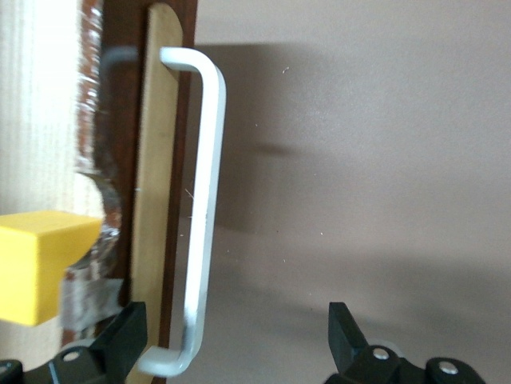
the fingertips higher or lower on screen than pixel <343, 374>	Higher.
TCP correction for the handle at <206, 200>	Left 1.5 cm, up 6.1 cm.
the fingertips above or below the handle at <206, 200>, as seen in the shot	Below.
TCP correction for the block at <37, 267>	Left 10.1 cm, up 2.7 cm.
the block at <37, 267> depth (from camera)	15.5 cm.
